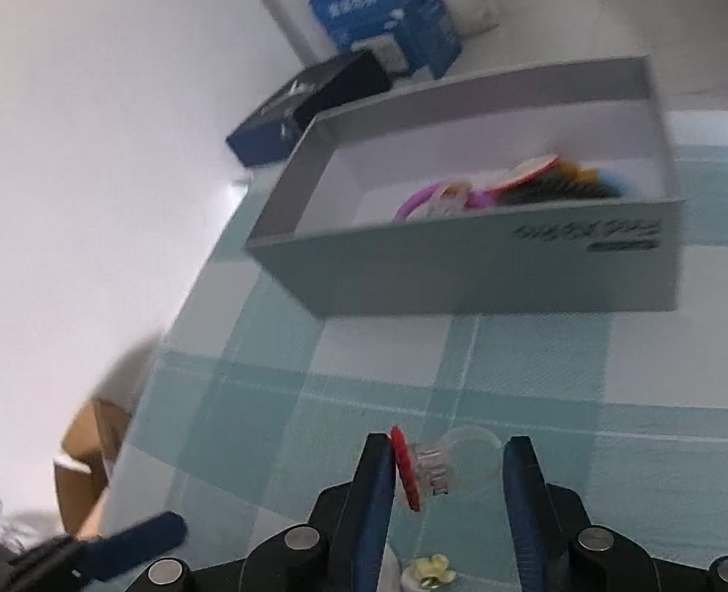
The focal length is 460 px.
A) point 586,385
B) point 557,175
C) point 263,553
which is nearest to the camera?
point 263,553

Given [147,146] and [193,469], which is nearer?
[193,469]

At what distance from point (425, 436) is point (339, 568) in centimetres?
11.3

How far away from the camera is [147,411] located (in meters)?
0.29

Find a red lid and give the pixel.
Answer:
[406, 470]

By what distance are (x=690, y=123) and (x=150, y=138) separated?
3.338 feet

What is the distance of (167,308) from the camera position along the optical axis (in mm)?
1014

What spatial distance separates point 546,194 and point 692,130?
0.10 m

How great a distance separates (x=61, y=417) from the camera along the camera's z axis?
80.8cm

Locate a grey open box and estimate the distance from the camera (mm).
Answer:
(483,212), 145 mm

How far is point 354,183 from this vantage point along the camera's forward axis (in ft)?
0.92

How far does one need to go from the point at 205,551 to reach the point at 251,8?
125.0cm

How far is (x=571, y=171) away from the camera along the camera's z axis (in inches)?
8.10

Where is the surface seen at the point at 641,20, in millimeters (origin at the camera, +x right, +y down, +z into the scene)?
(786, -869, 1042)

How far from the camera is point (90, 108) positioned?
80.2 centimetres

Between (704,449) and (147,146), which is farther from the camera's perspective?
(147,146)

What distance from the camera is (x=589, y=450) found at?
143 mm

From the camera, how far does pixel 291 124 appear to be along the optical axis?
2.986 ft

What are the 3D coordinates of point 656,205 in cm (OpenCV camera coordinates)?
(8.4, -2.8, 11.5)
